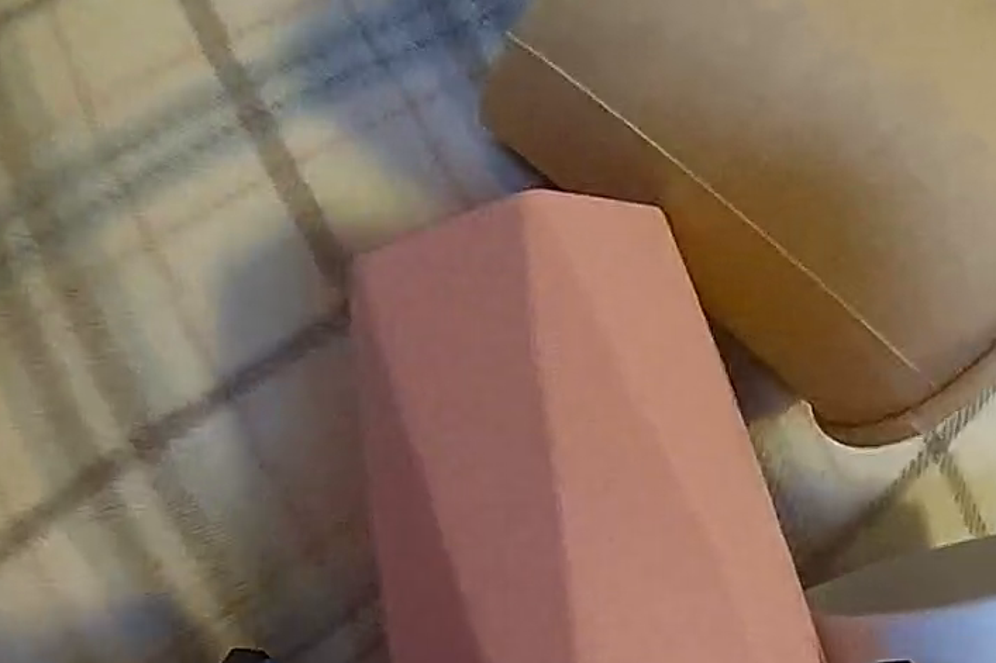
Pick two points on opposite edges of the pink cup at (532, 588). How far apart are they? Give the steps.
Real size ≈ 5.4 cm
Endpoints: (383, 623), (782, 532)
Size in the image = √((782 − 383)² + (623 − 532)²) = 409 px
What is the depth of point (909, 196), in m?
0.11
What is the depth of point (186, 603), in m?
0.13
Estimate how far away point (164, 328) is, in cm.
13.8
